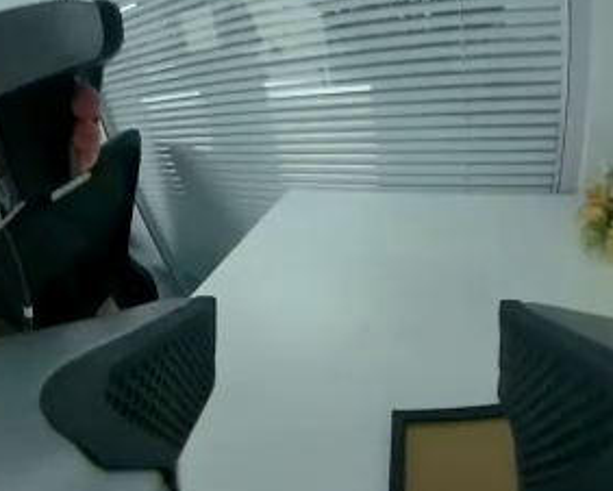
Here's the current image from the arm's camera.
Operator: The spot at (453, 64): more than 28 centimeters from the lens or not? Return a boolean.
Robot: True
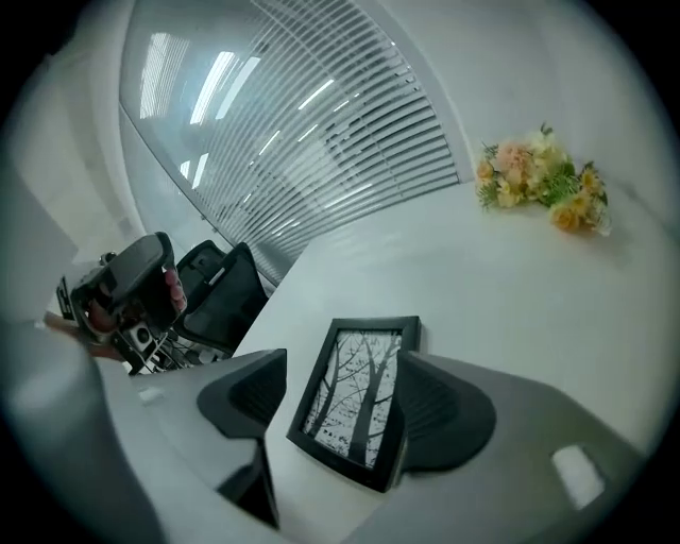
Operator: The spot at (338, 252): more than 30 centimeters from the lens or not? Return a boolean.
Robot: True
